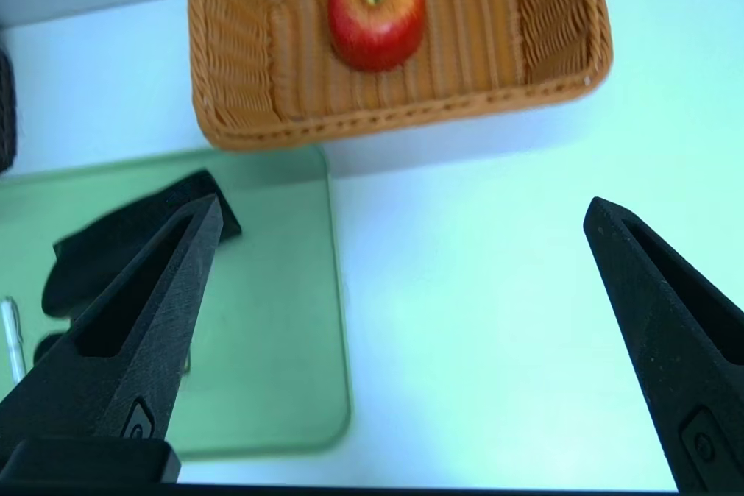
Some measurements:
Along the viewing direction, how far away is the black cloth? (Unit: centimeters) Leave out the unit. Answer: 39.9
